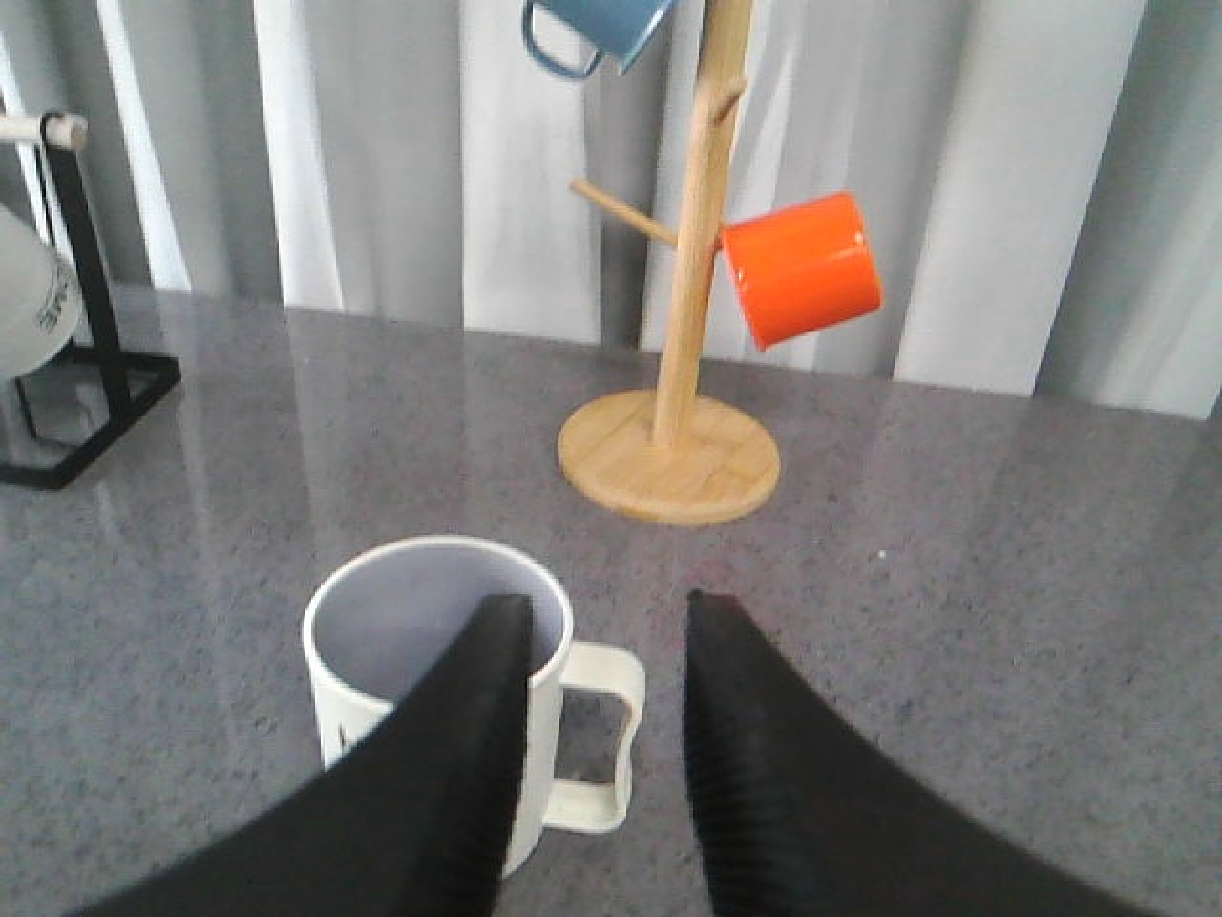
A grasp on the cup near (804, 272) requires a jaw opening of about sixty-six millimetres.
